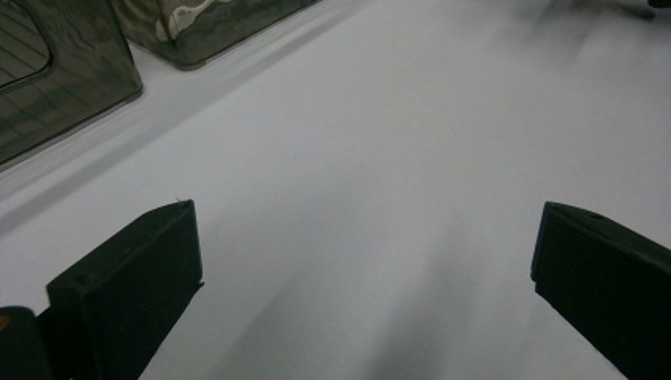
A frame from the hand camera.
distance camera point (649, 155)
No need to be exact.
approx. 193mm

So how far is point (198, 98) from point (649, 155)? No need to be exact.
approx. 255mm

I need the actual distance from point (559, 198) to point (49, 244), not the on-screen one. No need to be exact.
approx. 222mm

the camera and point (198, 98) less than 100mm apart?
nope

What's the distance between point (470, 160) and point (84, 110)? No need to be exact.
approx. 193mm

